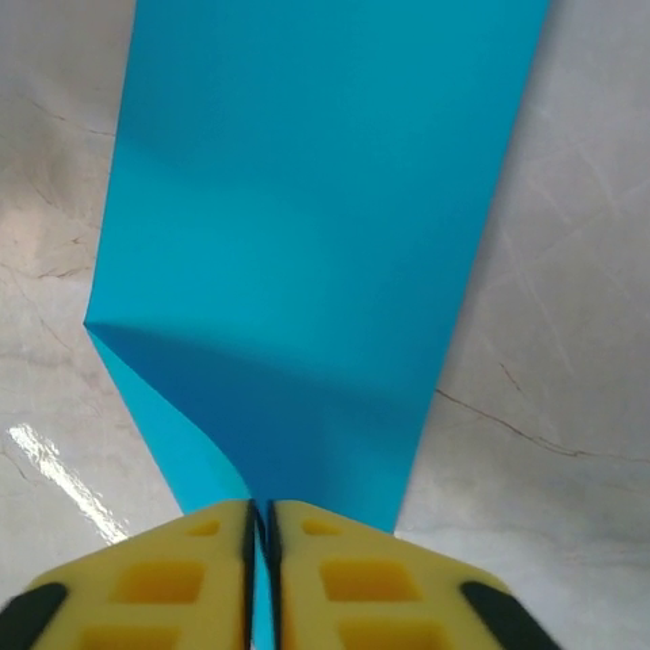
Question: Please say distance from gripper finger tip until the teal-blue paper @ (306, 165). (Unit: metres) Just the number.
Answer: 0.077

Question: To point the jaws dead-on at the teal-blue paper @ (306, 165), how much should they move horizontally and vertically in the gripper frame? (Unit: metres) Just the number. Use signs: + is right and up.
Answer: [0.010, 0.052]

